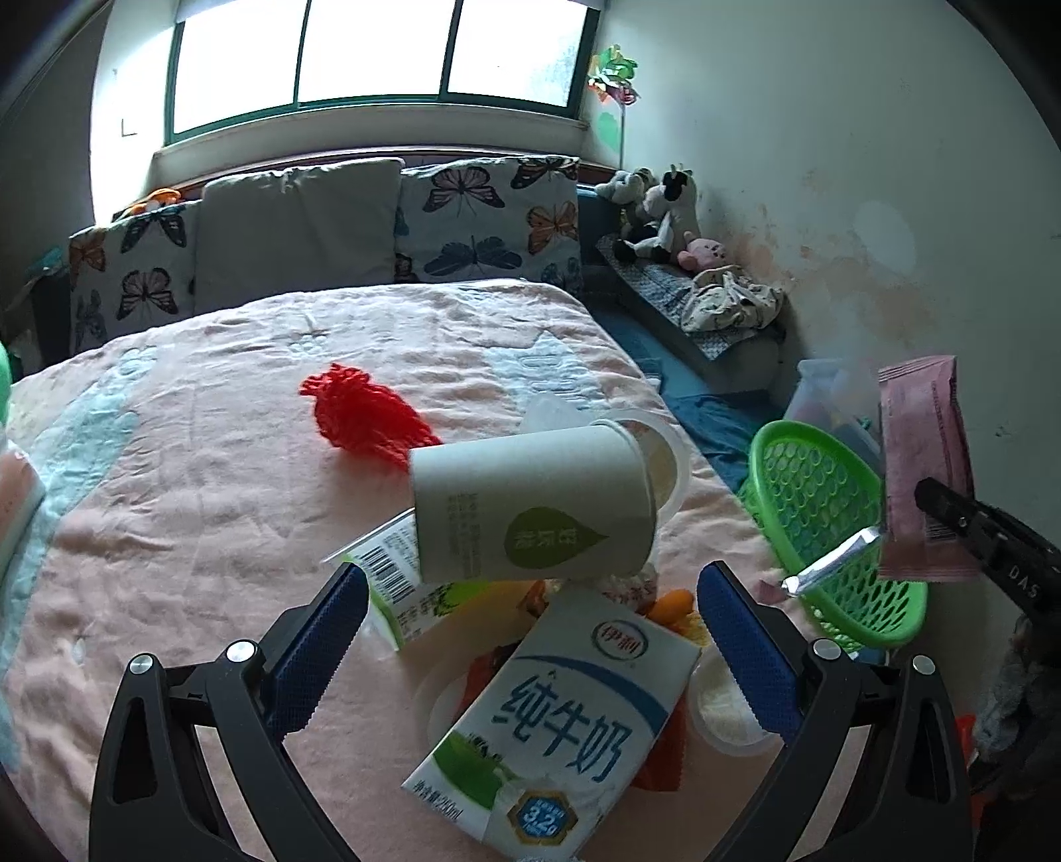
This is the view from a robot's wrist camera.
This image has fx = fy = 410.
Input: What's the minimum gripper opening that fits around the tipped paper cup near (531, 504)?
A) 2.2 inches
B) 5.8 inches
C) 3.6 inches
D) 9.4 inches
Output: A
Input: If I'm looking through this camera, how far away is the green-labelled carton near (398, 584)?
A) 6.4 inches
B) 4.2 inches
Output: A
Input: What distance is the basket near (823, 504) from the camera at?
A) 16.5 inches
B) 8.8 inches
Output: A
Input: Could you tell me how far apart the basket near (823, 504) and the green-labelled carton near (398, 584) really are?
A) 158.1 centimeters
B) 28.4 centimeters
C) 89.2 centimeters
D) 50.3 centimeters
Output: D
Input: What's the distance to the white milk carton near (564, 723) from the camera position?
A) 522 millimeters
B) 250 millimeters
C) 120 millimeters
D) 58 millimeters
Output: C
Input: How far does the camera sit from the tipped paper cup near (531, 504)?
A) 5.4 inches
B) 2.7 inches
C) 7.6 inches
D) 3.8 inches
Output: A
